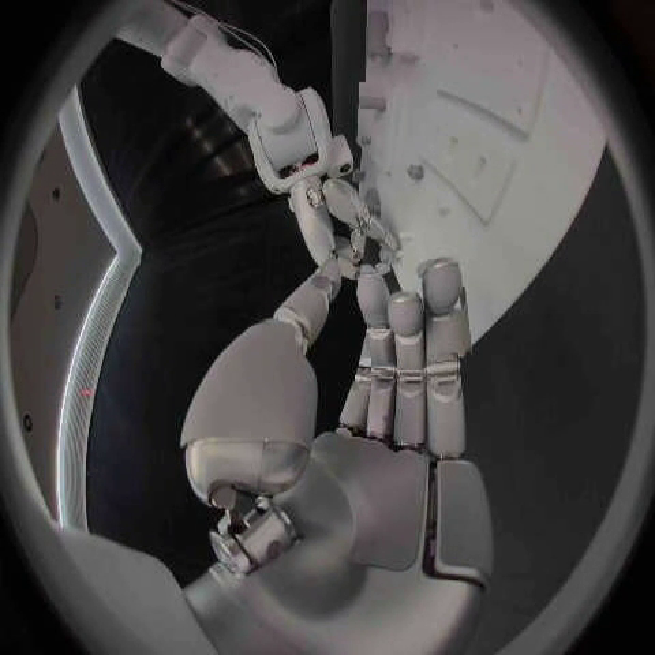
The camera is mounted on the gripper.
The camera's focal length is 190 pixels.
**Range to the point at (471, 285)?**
Its depth is about 0.152 metres.

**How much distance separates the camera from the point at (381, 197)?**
Close to 0.309 metres.

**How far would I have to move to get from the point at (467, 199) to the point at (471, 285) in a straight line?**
Approximately 0.067 metres.

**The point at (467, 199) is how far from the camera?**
The camera is 0.127 metres from the point at (467, 199).

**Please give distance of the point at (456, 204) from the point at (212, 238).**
Around 1.708 metres, point to point.

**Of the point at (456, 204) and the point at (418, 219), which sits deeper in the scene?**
The point at (418, 219) lies farther out.

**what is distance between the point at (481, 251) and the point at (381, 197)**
About 0.231 metres.

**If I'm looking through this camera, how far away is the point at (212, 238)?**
Approximately 1.318 metres.

